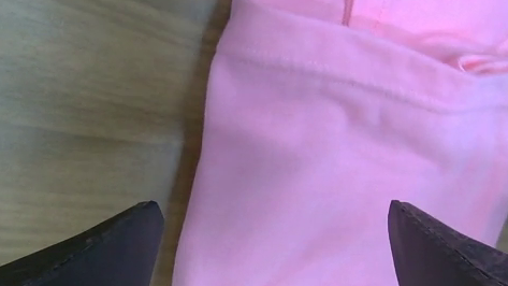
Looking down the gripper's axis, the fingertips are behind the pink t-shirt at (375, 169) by 5.5 centimetres.
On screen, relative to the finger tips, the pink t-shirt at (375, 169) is higher.
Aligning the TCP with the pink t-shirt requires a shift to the right.
